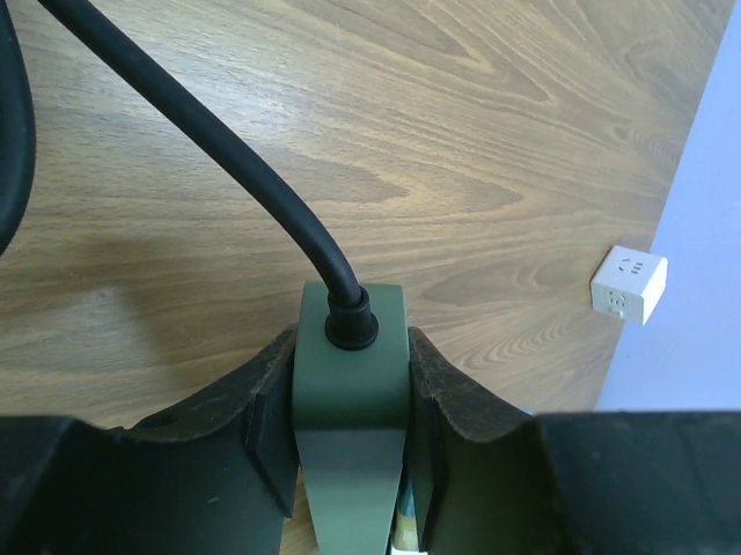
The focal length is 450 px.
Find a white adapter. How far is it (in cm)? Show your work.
Location: (629, 283)
Edge pixels: (617, 317), (638, 251)
Apparent size = sqrt((638 - 617)^2 + (317 - 251)^2) = 69 px
Actual size: about 7.8 cm
Distance = focal length * actual size / apparent size = 450 * 7.8 / 69 = 50.9 cm
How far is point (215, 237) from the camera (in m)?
0.180
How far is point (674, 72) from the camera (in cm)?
49.8
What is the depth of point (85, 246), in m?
0.148
